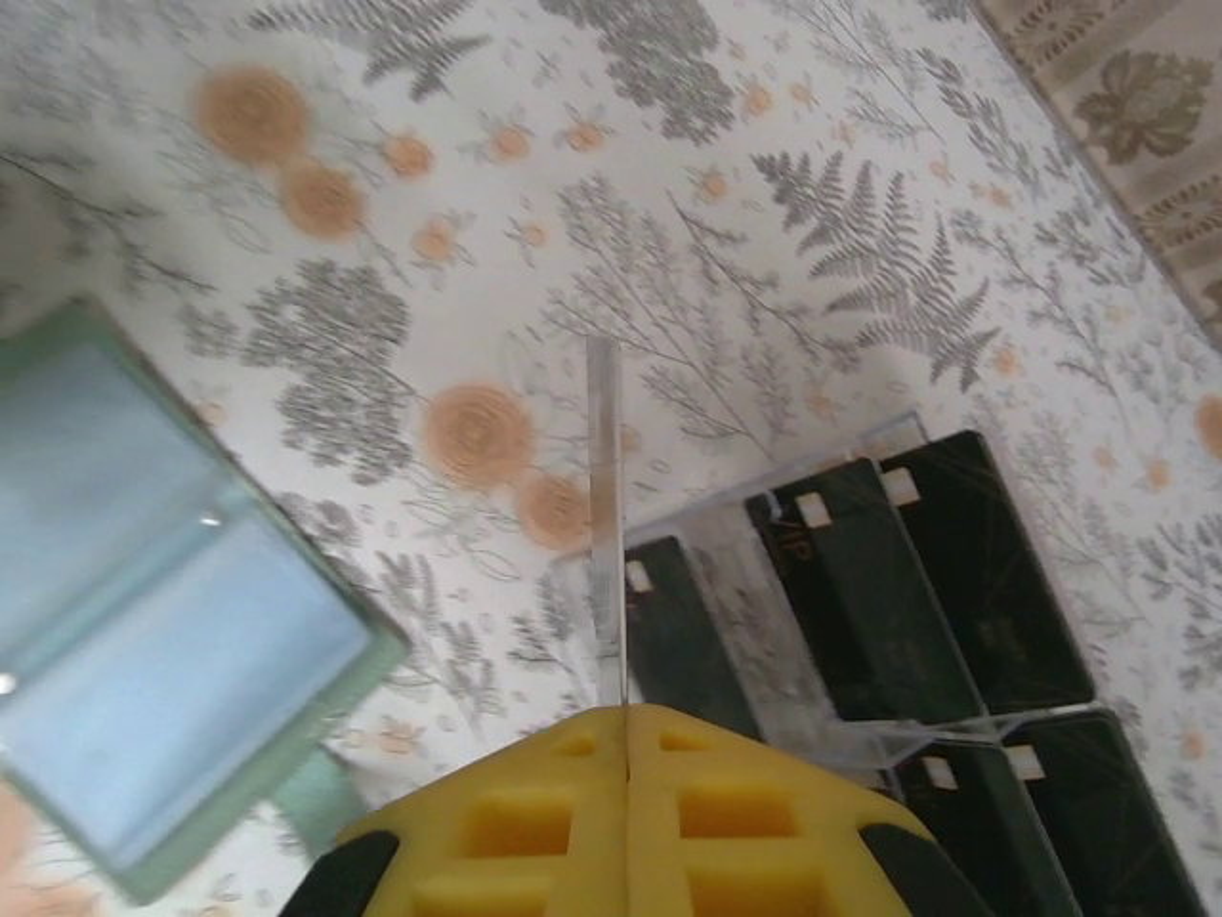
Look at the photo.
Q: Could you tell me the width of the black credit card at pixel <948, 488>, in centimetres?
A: 3.1 cm or so.
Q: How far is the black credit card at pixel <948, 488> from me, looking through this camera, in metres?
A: About 0.225 m.
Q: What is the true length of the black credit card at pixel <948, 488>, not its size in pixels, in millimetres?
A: It's about 88 mm long.
